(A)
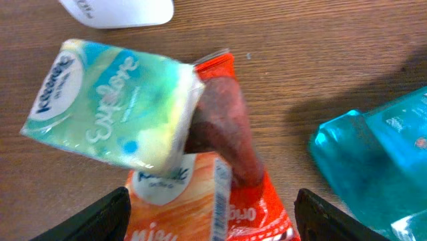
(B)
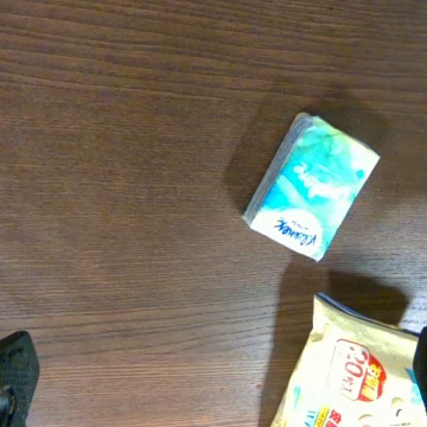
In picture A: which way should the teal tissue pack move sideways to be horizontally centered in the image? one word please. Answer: right
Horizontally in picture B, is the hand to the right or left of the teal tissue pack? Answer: left
